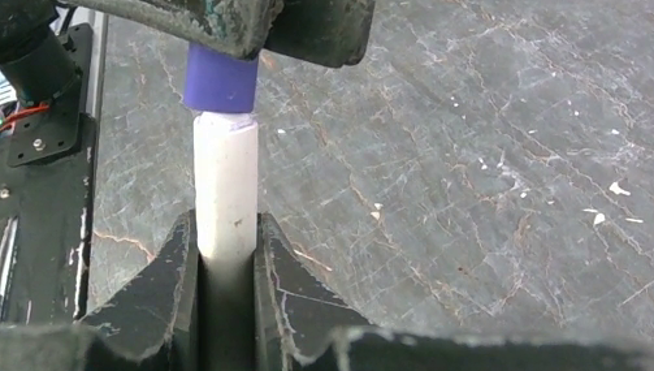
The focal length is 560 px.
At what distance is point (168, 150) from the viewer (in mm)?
455

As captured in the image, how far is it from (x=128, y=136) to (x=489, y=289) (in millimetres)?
314

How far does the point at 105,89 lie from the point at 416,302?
358 mm

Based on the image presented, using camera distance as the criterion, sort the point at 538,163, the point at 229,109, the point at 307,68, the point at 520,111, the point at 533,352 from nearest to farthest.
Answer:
the point at 533,352, the point at 229,109, the point at 538,163, the point at 520,111, the point at 307,68

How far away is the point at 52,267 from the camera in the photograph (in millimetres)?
400

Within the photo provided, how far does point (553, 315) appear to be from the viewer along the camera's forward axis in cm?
32.8

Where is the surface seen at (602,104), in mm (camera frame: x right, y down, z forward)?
(183, -55, 410)

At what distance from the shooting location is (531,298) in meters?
0.336

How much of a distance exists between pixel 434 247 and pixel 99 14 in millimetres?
457

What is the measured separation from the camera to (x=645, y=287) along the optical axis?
0.331m

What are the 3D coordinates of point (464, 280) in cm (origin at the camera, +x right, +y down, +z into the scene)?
(7.8, 5.5, 34.7)

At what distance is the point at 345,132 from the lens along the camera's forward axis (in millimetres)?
434

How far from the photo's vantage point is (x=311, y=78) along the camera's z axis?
0.477m

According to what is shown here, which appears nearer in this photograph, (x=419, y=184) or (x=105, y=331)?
(x=105, y=331)

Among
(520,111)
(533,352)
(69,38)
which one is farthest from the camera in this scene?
(69,38)

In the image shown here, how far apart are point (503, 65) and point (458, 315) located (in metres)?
0.207

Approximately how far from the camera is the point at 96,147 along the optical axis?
1.560 ft

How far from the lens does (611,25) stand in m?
0.454

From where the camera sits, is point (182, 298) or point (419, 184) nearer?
point (182, 298)

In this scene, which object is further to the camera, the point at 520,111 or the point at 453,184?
the point at 520,111

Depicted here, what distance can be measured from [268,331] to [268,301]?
0.44 inches

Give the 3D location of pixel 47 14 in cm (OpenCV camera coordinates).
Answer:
(-24.2, -14.8, 45.0)

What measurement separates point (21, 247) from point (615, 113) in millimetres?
440
